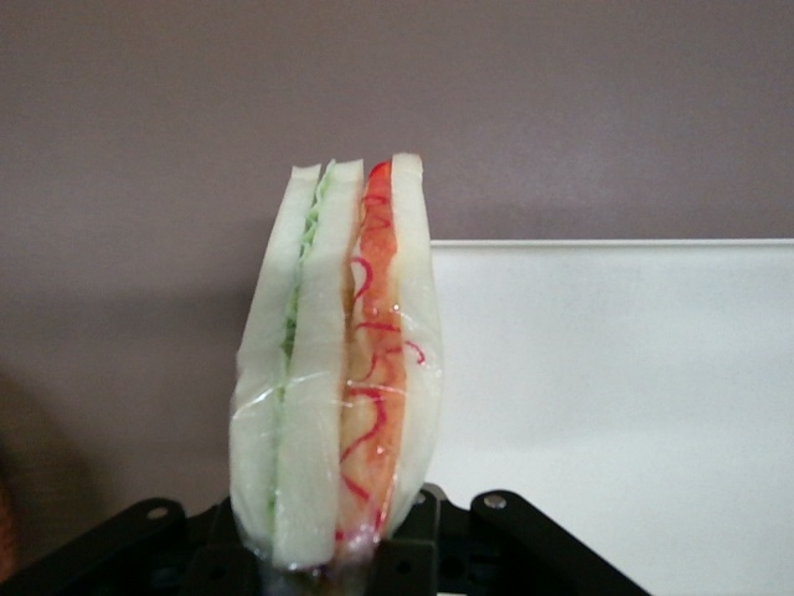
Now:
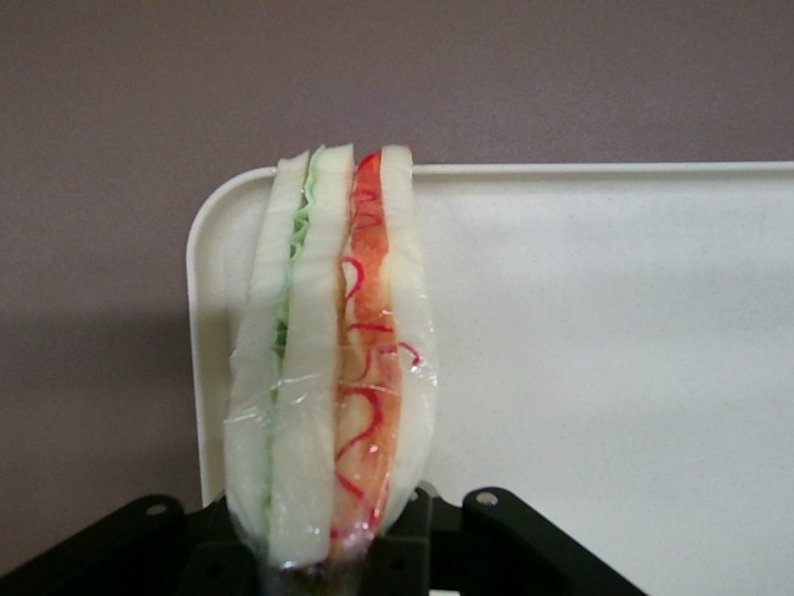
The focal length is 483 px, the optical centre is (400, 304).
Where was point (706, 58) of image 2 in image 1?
[606, 163]
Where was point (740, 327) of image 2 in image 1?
[624, 347]
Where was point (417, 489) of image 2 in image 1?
on the gripper
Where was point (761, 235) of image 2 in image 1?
[640, 285]
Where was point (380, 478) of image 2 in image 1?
moved
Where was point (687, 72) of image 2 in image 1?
[593, 172]
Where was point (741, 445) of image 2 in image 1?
[622, 426]
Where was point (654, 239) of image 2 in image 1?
[566, 286]
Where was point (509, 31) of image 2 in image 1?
[470, 144]
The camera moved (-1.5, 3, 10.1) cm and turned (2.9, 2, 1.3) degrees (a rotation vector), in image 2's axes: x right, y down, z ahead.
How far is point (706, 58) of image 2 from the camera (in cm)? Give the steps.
Same point in image 1: (606, 163)
Lens distortion: small
With the camera's turn undone = (606, 163) rotated by (-2.9, -2, -1.3) degrees = (581, 187)
Shift in y = 187 - 58 = 129 px
Pixels from centre = 187 - 304 = -117 px
Depth = (focal length × move down - pixels from centre × move ahead) / shift = (483 × 3 - (-117) × 10.1) / 129 = (1449 - (-1181.7)) / 129 = 2630.7 / 129 = 20.4 cm
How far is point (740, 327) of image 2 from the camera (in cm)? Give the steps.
Same point in image 1: (624, 347)
Lens distortion: small
With the camera's turn undone = (624, 347) rotated by (-2.9, -2, -1.3) degrees = (606, 366)
Shift in x = 606 - 740 = -134 px
Pixels from centre = 606 - 400 = 206 px
Depth = (focal length × move right - pixels from centre × move ahead) / shift = (483 × (-1.5) - 206 × 10.1) / (-134) = (-724.5 - 2080.6) / (-134) = -2805.1 / (-134) = 20.9 cm
